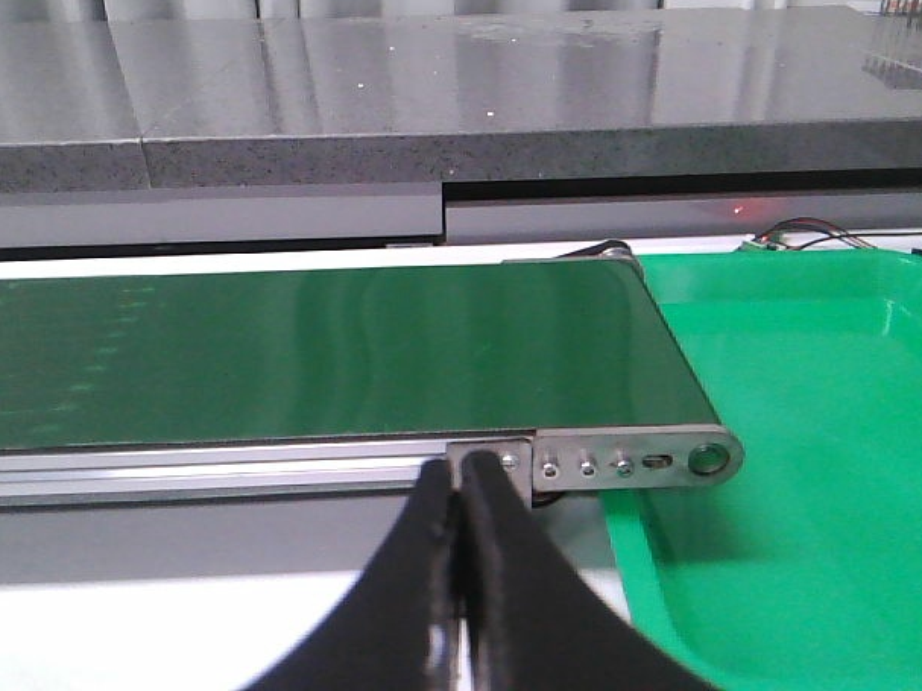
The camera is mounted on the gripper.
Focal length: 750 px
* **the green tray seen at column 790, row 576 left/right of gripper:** right
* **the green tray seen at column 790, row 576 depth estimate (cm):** 31
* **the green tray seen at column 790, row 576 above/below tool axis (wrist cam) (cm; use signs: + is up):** -14
